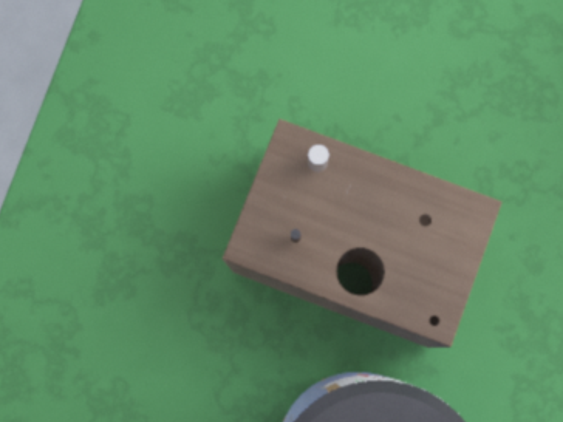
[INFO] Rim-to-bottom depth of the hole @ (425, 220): 0.4 cm
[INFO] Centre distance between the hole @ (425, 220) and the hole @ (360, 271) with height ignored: 3.5 cm
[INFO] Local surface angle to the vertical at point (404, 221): 90 deg
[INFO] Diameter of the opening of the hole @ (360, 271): 2.0 cm
